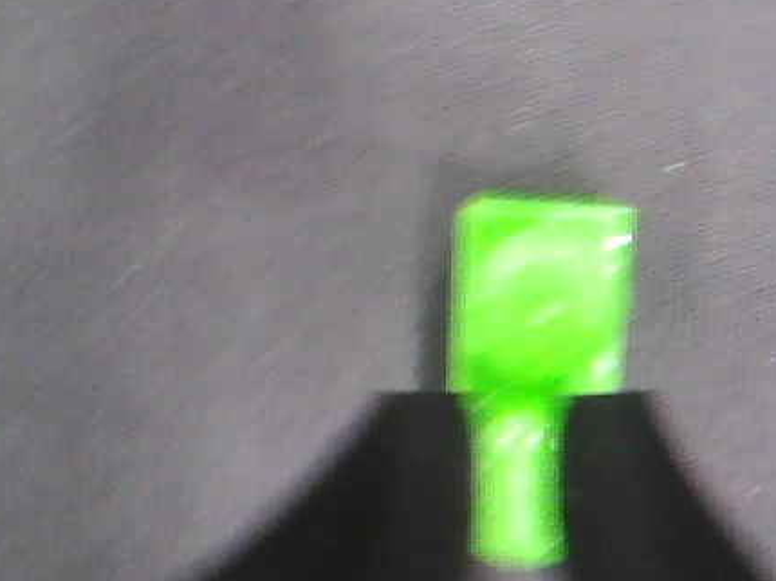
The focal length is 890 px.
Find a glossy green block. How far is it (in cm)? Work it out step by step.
Position in the image: (544, 264)
Edge pixels: (528, 564), (546, 198)
Span in pixels = √((546 - 528)² + (564 - 198)²) = 366 px
Physical span ≈ 7.3 cm
Depth = focal length × physical span / span in pixels = 890 × 7.3 / 366 = 17.8 cm
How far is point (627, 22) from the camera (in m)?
0.202
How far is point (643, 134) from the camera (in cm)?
20.4
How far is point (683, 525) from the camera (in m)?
0.089
